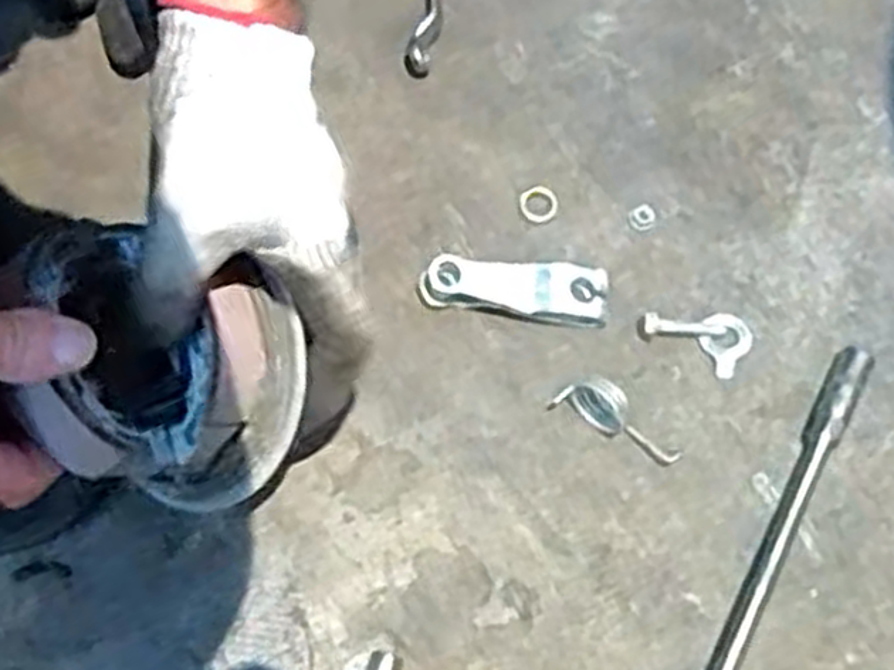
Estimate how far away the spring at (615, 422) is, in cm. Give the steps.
Endpoints: (558, 391), (680, 453)
Real size ≈ 6.1 cm
Size in the image = √((680 - 558)² + (453 - 391)²) = 137 px
Focal length ≈ 1070 px
Distance from the camera = focal length × real size / size in the image = 1070 × 6.1 / 137 = 47.6 cm
